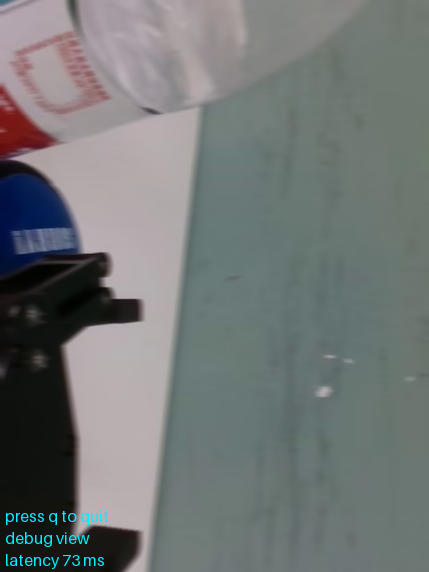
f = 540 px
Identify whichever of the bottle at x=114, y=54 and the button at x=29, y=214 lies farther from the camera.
The button is farther.
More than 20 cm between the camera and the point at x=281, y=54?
No
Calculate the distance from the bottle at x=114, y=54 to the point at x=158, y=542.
Roughly 33 cm in a straight line.
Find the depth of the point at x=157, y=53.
It's about 15 cm away.
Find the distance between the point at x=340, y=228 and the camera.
Looks like 44 cm.
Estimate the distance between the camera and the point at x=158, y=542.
Somewhere near 38 cm.
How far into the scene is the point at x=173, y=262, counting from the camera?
Approximately 47 cm.
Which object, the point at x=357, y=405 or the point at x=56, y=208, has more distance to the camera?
The point at x=357, y=405.
